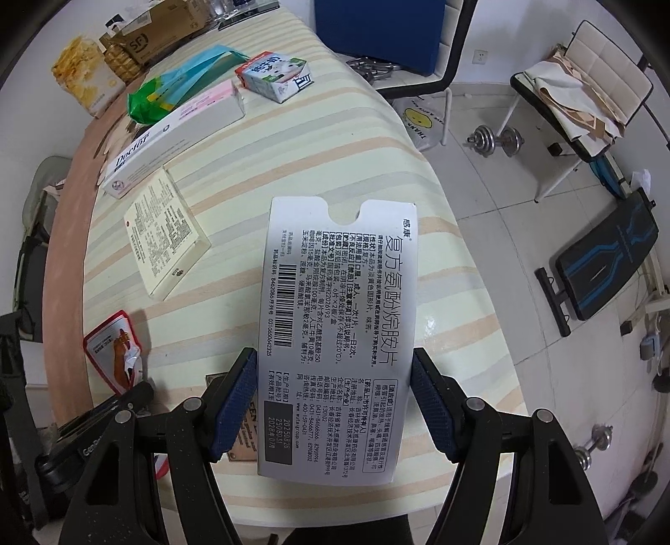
Operator: Camera distance of the surface at (x=252, y=459)? In inches, please.
Robot: 6.2 inches.
Operator: Camera distance of the surface at (x=189, y=111)? In inches, please.
Robot: 8.0 inches.
Operator: Camera distance of the surface at (x=232, y=456)? In inches, please.
Robot: 6.3 inches.
Operator: Camera distance of the surface at (x=497, y=341)? In inches, please.
Robot: 6.3 inches.
Operator: Camera distance of the surface at (x=249, y=104)? In inches, please.
Robot: 9.1 inches.
Operator: Camera distance of the surface at (x=236, y=403)? In inches, please.
Robot: 3.3 inches.
